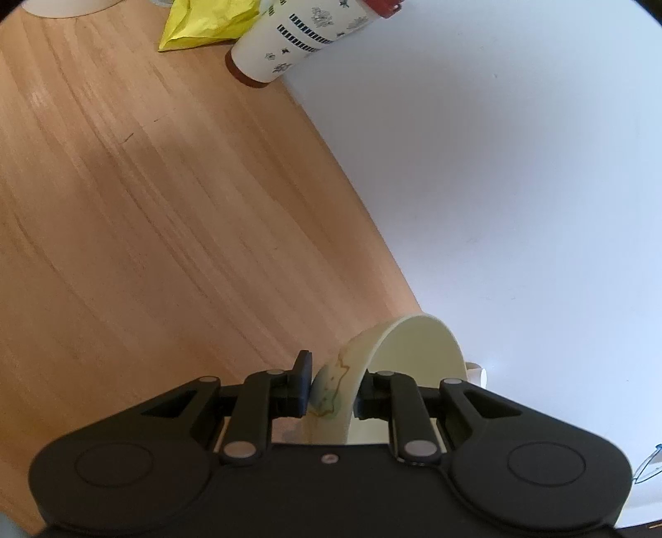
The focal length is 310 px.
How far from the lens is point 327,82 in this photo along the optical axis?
1.140 feet

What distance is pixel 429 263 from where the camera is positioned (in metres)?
0.492

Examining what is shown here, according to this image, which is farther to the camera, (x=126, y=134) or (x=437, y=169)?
(x=437, y=169)

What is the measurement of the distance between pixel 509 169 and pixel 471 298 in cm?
23.3

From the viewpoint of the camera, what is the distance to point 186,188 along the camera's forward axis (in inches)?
9.27

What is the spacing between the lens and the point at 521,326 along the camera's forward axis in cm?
49.9

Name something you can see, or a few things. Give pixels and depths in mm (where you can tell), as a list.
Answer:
- wooden table (145,215): 205 mm
- yellow crumpled bag (203,25)
- white patterned cup (306,37): 240 mm
- cream bowl (418,352)

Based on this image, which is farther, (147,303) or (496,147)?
(496,147)

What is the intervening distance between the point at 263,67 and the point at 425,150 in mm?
227

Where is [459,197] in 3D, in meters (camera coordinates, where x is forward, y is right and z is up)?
(0.396, 0.169, 0.140)

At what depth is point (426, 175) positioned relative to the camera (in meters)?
0.393

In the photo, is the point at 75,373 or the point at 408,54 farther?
the point at 408,54

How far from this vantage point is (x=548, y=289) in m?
0.429

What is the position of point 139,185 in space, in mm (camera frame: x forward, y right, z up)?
(201, -151, 88)

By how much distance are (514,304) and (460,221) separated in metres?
0.180

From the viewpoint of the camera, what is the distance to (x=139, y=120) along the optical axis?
198 mm

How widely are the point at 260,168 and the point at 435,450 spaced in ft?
1.031

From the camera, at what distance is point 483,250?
0.437m
